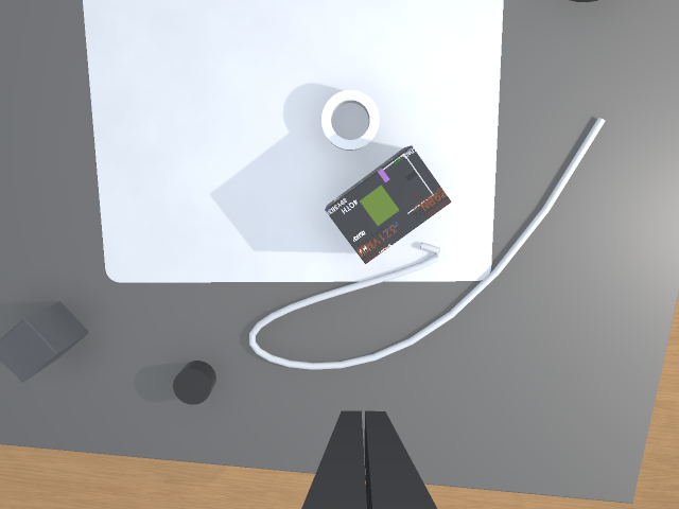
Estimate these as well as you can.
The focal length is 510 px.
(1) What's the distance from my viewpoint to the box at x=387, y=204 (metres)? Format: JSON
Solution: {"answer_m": 0.396}
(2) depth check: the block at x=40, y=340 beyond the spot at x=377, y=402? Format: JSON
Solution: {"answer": false}
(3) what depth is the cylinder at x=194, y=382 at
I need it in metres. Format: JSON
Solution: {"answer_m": 0.458}
